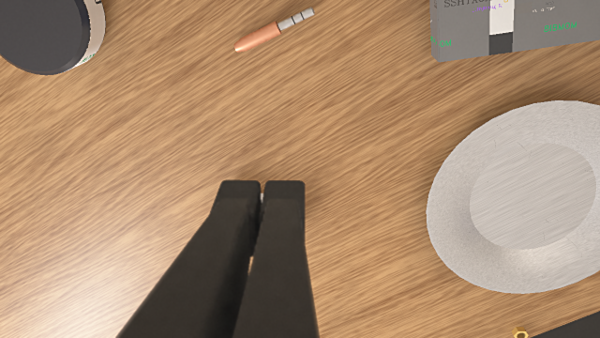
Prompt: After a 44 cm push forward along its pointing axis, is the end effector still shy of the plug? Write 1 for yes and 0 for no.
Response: 0

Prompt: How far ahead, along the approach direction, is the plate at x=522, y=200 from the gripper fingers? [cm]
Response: 27 cm

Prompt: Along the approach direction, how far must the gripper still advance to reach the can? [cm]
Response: 25 cm

